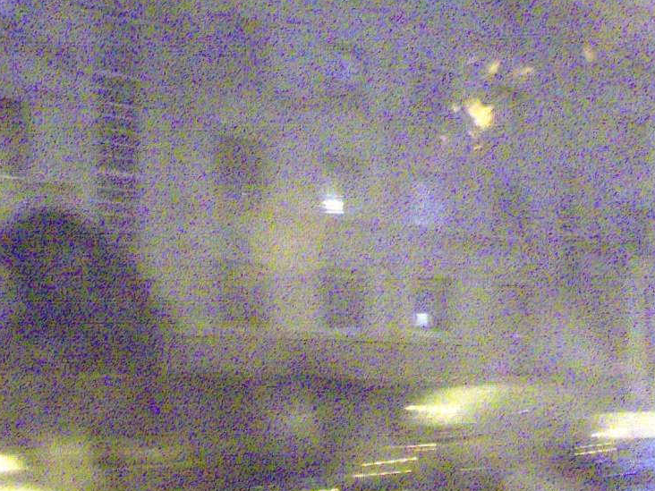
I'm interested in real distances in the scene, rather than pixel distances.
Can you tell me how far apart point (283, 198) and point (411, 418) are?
51.3 ft

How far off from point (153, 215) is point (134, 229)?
0.55 metres

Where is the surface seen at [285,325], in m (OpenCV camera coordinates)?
(-1.10, 1.99, 23.28)

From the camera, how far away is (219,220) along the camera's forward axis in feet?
72.9

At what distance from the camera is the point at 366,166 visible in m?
26.0

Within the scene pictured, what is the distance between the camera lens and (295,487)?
6.21 metres

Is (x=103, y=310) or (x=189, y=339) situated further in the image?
(x=189, y=339)

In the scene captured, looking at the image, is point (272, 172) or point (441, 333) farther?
point (441, 333)

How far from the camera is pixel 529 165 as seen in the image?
3104 cm

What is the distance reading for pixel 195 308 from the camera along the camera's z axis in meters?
21.4

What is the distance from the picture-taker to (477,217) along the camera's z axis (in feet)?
95.1

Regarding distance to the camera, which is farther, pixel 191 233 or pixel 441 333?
pixel 441 333

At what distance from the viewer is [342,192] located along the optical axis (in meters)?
26.2

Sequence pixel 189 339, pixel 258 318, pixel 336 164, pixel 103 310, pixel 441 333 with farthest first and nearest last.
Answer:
pixel 441 333 → pixel 336 164 → pixel 258 318 → pixel 189 339 → pixel 103 310

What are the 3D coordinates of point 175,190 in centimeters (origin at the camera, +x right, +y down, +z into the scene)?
(-367, -131, 2144)

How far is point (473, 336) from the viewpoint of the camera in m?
28.4

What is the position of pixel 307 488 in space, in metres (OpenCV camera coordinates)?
(-0.13, 1.65, 6.22)

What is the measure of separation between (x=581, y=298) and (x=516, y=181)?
5.01 m

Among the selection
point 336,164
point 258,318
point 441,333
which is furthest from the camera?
point 441,333

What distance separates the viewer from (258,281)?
75.7 ft

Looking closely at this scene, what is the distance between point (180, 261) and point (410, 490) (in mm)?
15205

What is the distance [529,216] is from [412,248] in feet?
18.6

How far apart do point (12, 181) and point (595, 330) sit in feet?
71.7
